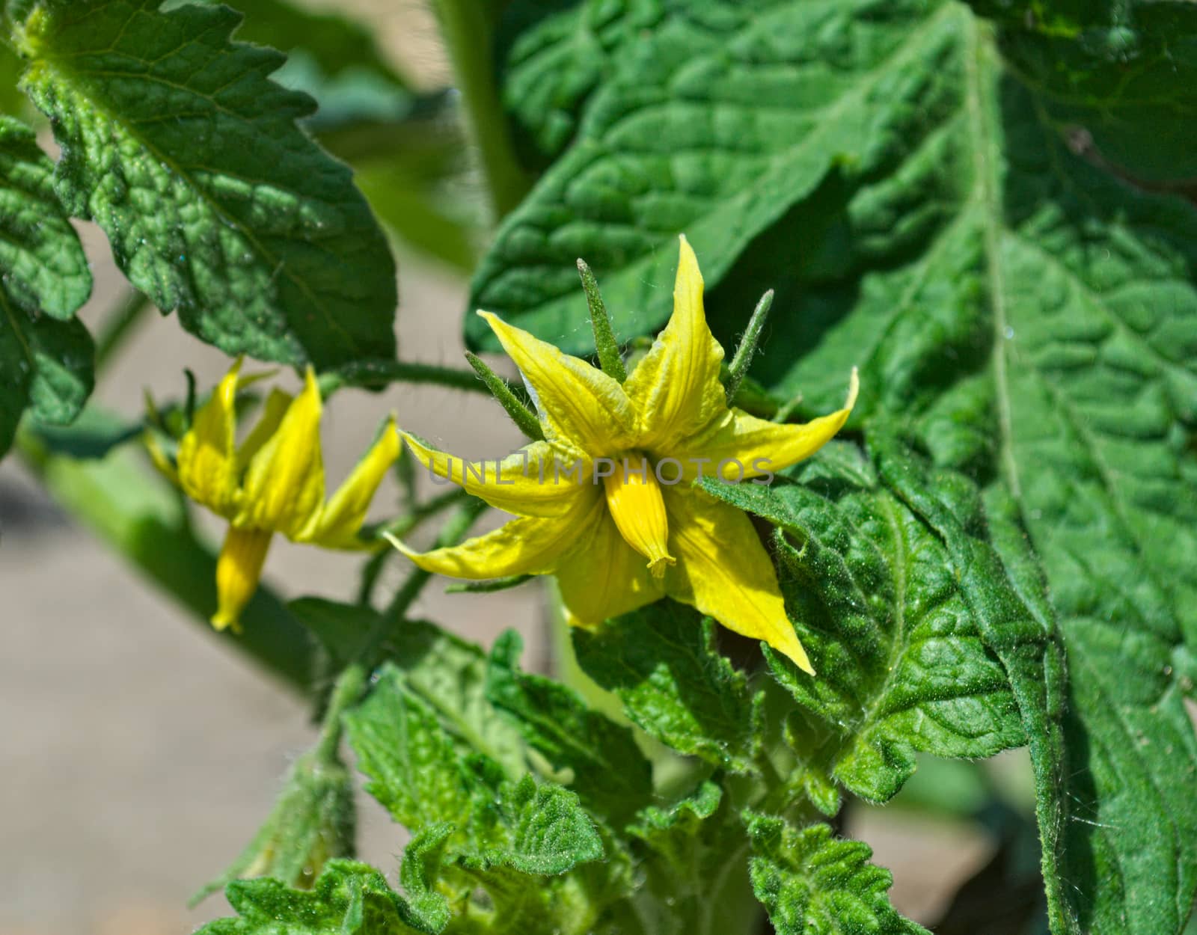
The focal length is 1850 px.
(1) To grasp the yellow tomato flower at 636,482, what opening width is needed?
Solution: 26 millimeters.
(2) Measure the straight-line distance from the yellow stamen cone at 640,510 to the yellow tomato flower at 636,482.
Solution: 2 millimeters.
(3) Estimate the camera's range to the yellow tomato flower at 636,482.
Solution: 119 millimeters.
